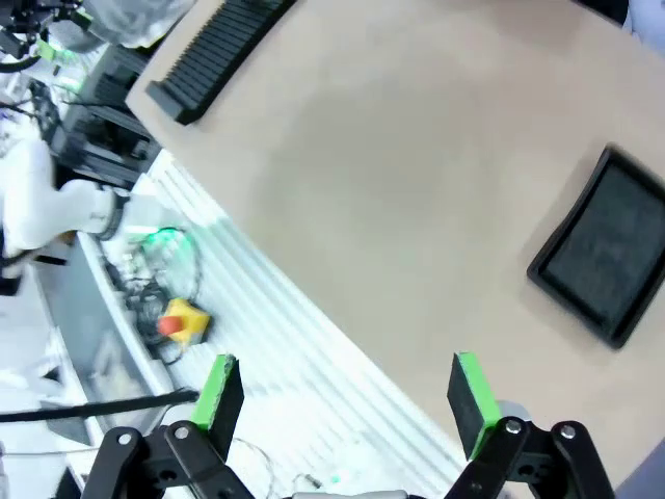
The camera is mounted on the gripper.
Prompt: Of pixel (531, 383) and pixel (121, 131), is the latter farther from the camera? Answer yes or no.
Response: yes

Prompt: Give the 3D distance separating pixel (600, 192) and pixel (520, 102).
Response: Roughly 15.1 cm in a straight line.

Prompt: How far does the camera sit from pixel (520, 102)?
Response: 40.1 cm, roughly.

